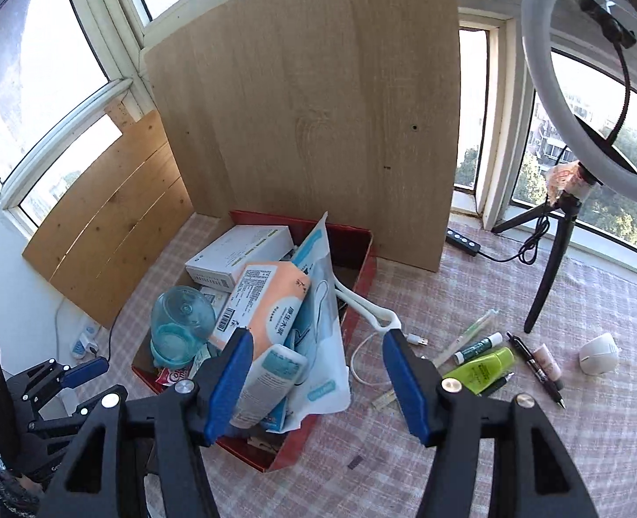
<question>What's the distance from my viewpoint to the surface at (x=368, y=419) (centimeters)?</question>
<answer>27.9</answer>
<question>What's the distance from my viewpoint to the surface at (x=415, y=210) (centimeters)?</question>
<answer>32.6</answer>
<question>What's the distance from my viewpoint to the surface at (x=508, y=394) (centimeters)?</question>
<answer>24.4</answer>
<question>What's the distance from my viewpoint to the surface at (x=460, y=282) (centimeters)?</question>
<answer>35.4</answer>
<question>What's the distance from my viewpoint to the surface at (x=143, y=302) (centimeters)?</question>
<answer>48.2</answer>
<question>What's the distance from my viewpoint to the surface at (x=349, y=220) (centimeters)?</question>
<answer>39.4</answer>
